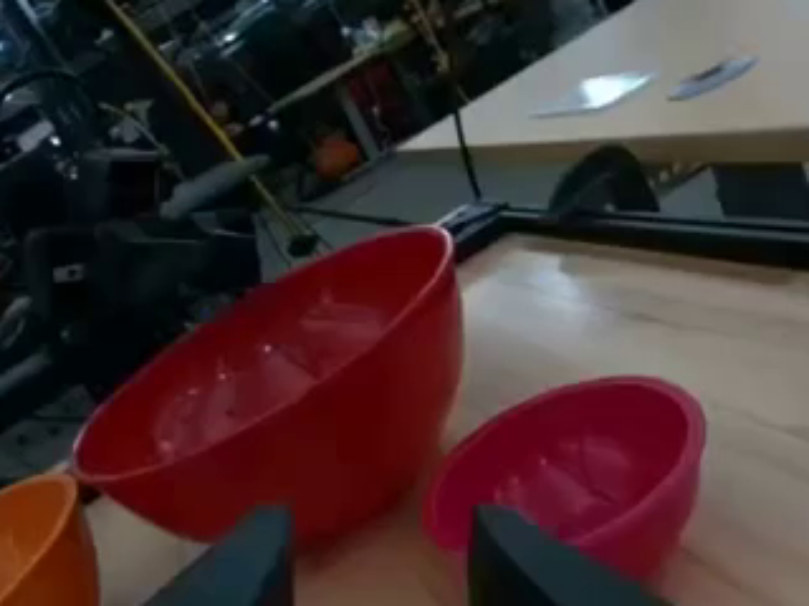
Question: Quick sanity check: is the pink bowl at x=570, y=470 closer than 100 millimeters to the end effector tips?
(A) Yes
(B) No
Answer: (B) No

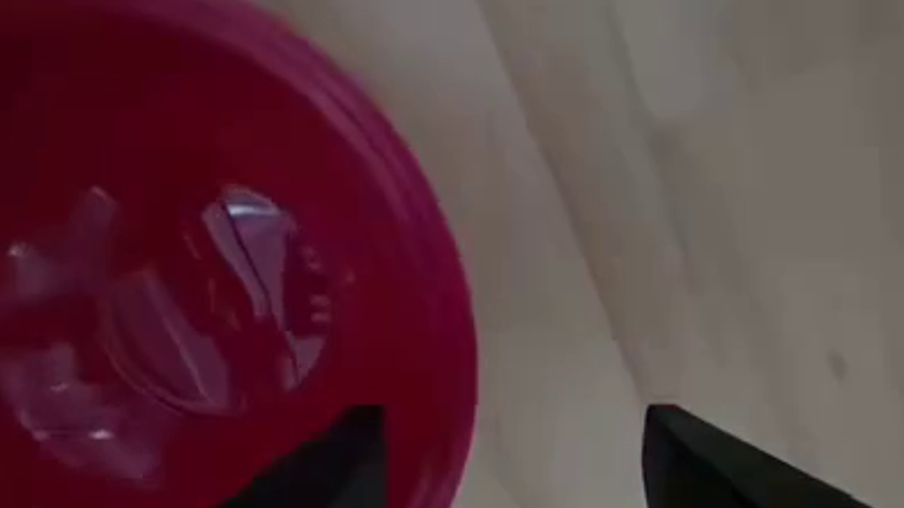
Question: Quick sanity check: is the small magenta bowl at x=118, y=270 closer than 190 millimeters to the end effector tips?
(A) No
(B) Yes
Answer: (B) Yes

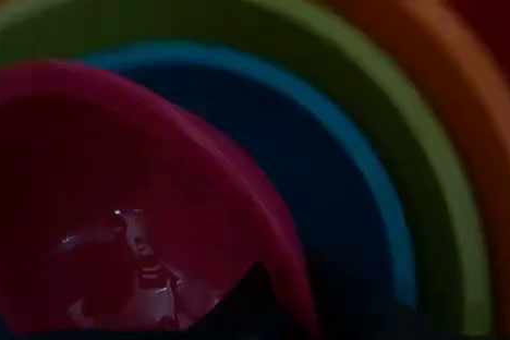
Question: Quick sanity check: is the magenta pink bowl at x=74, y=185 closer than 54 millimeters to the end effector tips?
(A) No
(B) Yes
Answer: (A) No

